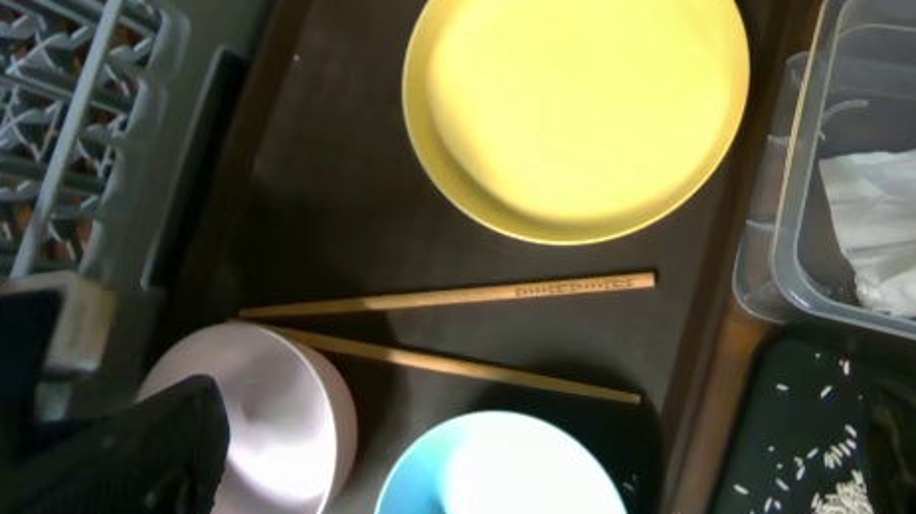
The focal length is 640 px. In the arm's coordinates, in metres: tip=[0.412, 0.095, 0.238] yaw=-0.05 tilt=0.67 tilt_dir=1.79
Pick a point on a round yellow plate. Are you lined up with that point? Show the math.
Round yellow plate: at (576, 66)
Spot straight below the gripper: (635, 368)
Error right in the image ~ -0.028 m
Error up in the image ~ 0.165 m
Image right, in the arm's axes = (cos(yaw), sin(yaw)) = (cos(-0.05), sin(-0.05)) = (0.999, -0.050)
Image up, in the arm's axes = (-sin(yaw), cos(yaw)) = (0.050, 0.999)
Move = error right * image right + error up * image up = -0.028 * (0.999, -0.050) + 0.165 * (0.050, 0.999) = (-0.020, 0.166) m
New position = tip + move = (0.412, 0.095) + (-0.020, 0.166) = (0.392, 0.261) m
Length of the move = sqrt((-0.020)**2 + 0.166**2) = 0.167 m
Lined up (within 0.02 m)? 0.167 >= 0.02, so no
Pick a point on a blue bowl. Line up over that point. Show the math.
Blue bowl: at (497, 491)
Spot straight below the gripper: (635, 368)
Error right in the image ~ -0.069 m
Error up in the image ~ -0.061 m
Image right, in the arm's axes = (cos(yaw), sin(yaw)) = (cos(-0.05), sin(-0.05)) = (0.999, -0.050)
Image up, in the arm's axes = (-sin(yaw), cos(yaw)) = (0.050, 0.999)
Move = error right * image right + error up * image up = -0.069 * (0.999, -0.050) + (-0.061) * (0.050, 0.999) = (-0.072, -0.057) m
New position = tip + move = (0.412, 0.095) + (-0.072, -0.057) = (0.340, 0.038) m
Length of the move = sqrt((-0.072)**2 + (-0.057)**2) = 0.092 m
Lined up already (within 0.02 m)? 0.092 >= 0.02, so no
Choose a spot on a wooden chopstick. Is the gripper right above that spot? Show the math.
Wooden chopstick: at (576, 285)
Spot straight below the gripper: (635, 368)
Error right in the image ~ -0.030 m
Error up in the image ~ 0.042 m
Image right, in the arm's axes = (cos(yaw), sin(yaw)) = (cos(-0.05), sin(-0.05)) = (0.999, -0.050)
Image up, in the arm's axes = (-sin(yaw), cos(yaw)) = (0.050, 0.999)
Move = error right * image right + error up * image up = -0.030 * (0.999, -0.050) + 0.042 * (0.050, 0.999) = (-0.028, 0.043) m
New position = tip + move = (0.412, 0.095) + (-0.028, 0.043) = (0.384, 0.138) m
Length of the move = sqrt((-0.028)**2 + 0.043**2) = 0.051 m
Lined up (within 0.02 m)? 0.051 >= 0.02, so no
